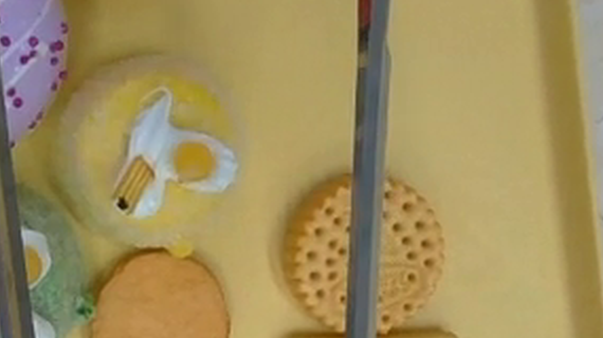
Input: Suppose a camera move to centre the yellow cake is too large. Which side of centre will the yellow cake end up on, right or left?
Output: right
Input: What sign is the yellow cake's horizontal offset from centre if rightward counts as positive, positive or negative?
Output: negative
